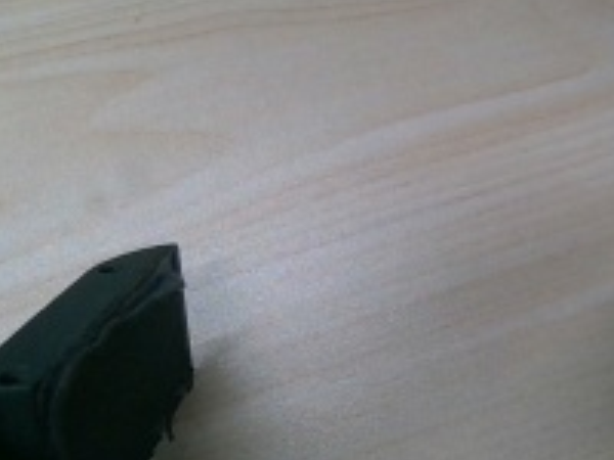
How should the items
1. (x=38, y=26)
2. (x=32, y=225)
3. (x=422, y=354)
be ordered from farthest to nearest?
1. (x=38, y=26)
2. (x=32, y=225)
3. (x=422, y=354)

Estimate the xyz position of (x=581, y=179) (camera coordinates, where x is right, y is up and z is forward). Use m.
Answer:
(0.051, 0.009, 0.118)

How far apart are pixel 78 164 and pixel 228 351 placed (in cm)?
4.9

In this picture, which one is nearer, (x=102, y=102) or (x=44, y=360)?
(x=44, y=360)

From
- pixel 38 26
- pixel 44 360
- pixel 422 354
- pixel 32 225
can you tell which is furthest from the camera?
pixel 38 26

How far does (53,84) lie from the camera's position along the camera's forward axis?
0.142 metres

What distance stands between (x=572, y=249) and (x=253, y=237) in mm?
56

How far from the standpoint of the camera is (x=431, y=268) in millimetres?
112

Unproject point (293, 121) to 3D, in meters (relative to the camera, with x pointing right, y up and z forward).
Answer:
(-0.002, 0.021, 0.131)

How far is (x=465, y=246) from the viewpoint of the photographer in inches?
4.45

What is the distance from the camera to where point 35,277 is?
0.389 feet

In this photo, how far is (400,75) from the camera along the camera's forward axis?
0.135 meters

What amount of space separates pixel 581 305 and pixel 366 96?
5.8 centimetres

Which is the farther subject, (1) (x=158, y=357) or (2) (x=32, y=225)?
(2) (x=32, y=225)

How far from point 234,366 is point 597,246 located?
64 millimetres

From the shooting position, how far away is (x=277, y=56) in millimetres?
140

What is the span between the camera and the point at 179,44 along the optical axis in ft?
0.474

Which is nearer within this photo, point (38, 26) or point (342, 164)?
point (342, 164)

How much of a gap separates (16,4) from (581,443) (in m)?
0.145

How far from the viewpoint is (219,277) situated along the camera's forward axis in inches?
4.53

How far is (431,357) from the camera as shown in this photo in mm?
104

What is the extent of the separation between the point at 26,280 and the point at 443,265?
0.232 feet

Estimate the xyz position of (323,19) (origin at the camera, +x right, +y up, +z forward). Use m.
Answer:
(0.004, 0.045, 0.145)
